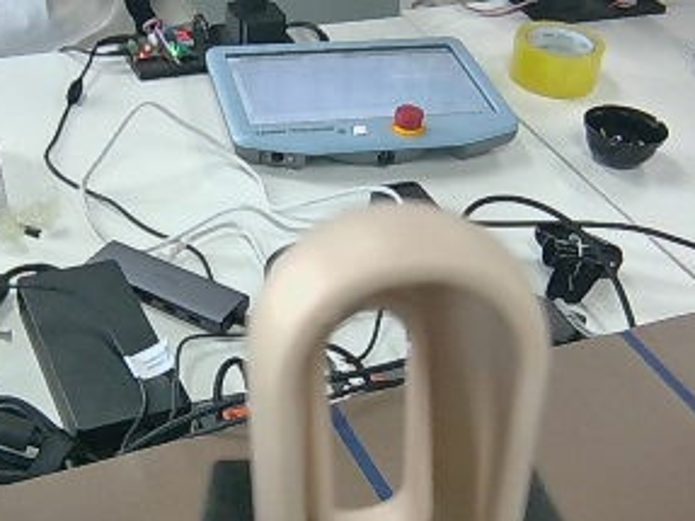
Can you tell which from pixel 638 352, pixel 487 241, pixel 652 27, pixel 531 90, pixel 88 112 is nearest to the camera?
pixel 487 241

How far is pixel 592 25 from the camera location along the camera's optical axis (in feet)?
5.356

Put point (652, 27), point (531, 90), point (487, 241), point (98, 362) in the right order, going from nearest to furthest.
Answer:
point (487, 241)
point (98, 362)
point (531, 90)
point (652, 27)

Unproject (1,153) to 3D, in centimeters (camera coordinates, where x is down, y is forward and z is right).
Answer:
(-10.8, 112.3, -35.2)

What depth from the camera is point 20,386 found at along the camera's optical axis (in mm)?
828

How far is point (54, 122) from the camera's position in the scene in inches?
47.16

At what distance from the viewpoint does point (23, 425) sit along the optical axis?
775 mm

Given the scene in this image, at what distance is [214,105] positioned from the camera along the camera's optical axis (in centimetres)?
128.0

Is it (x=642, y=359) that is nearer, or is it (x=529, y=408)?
(x=529, y=408)

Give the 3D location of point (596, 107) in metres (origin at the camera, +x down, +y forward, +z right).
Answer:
(-0.171, 1.282, 0.279)

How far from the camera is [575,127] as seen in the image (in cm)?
133.3

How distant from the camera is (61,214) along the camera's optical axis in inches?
40.63

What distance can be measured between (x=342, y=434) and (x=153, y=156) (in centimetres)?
50.8

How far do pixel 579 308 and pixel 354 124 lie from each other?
1.113 feet

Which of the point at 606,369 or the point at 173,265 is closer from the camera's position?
the point at 606,369

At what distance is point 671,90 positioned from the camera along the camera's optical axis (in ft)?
4.804

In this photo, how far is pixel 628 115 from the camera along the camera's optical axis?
127.3cm

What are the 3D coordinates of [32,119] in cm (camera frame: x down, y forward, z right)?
(-15.2, 119.8, -34.0)

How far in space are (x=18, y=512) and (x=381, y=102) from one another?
28.45 inches

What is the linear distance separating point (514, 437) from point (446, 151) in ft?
3.600

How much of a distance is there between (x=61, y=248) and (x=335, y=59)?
0.497 meters

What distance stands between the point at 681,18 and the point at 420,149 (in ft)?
2.392

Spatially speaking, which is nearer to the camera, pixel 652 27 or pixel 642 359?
pixel 642 359
